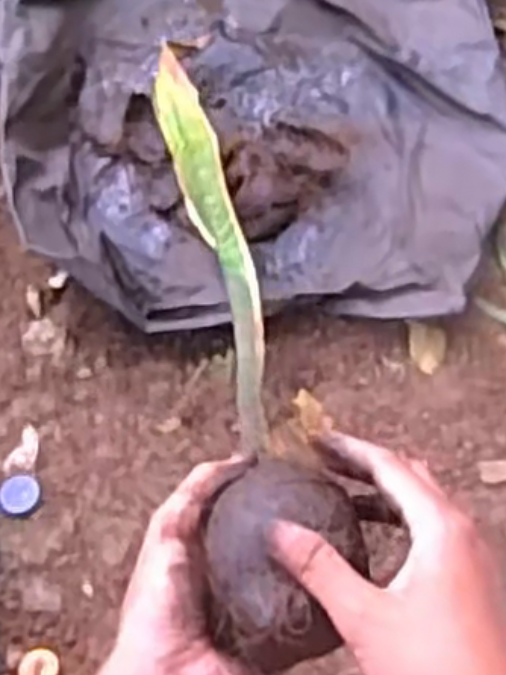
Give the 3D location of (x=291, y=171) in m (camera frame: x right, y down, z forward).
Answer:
(0.032, -0.140, 0.932)

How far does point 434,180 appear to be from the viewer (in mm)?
916

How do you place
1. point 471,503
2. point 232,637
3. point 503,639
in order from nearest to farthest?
point 503,639, point 232,637, point 471,503

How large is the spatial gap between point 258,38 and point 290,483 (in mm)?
627

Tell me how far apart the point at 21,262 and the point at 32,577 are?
0.899 ft

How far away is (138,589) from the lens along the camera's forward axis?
18.57 inches

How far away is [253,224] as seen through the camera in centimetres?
91.0

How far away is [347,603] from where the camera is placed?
1.436 ft

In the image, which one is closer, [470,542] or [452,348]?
[470,542]

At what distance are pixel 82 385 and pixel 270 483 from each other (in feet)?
1.344

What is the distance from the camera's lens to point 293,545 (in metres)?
0.456

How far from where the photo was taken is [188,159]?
2.868ft

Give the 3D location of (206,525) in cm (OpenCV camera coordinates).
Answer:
(-2.0, 7.9, 48.4)

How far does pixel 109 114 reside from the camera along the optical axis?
970mm

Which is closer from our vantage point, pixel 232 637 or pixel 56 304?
pixel 232 637

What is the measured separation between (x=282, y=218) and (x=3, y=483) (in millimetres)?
309

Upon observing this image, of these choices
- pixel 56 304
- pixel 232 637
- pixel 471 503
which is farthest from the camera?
pixel 56 304

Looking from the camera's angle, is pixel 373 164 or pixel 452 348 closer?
pixel 452 348

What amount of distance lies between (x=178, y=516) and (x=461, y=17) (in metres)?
0.637

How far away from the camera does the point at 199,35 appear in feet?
3.312

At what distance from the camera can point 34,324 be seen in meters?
0.893

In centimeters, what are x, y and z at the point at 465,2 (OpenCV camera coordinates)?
(18.6, -29.4, 96.8)

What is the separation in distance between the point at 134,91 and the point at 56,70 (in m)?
0.070
